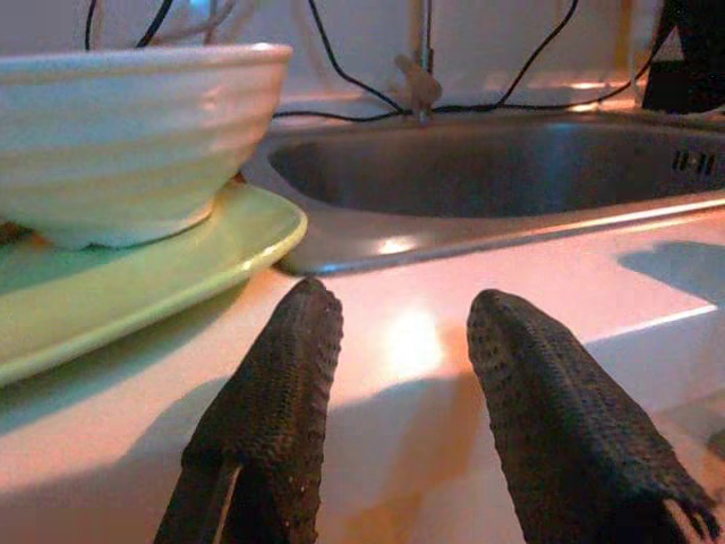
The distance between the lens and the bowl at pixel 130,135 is 14.5 cm.
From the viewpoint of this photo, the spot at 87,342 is 10.4 cm away.
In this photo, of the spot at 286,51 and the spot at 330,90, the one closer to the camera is the spot at 286,51.
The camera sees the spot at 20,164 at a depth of 14.0 cm.
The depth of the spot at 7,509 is 9.3 cm.
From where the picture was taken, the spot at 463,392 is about 12.5 cm away.
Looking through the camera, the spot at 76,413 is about 10.7 cm away.
